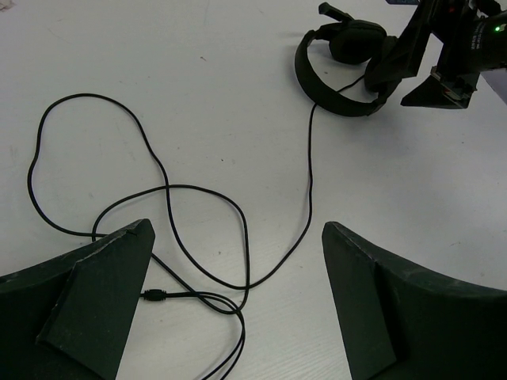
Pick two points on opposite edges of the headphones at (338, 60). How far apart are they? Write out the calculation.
True span ≈ 16.0 cm
Opposite edges: (302, 41), (394, 89)
Span in pixels = √((394 − 302)² + (89 − 41)²) = 104 px
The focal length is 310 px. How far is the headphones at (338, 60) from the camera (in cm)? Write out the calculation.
Depth = focal length × true span / span in pixels = 310 × 16.0 / 104 = 47.7 cm
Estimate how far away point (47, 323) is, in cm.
7.4
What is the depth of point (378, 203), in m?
0.428
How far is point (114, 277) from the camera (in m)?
0.110
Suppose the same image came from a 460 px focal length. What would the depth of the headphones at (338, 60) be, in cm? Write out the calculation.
Depth = focal length × true span / span in pixels = 460 × 16.0 / 104 = 70.8 cm
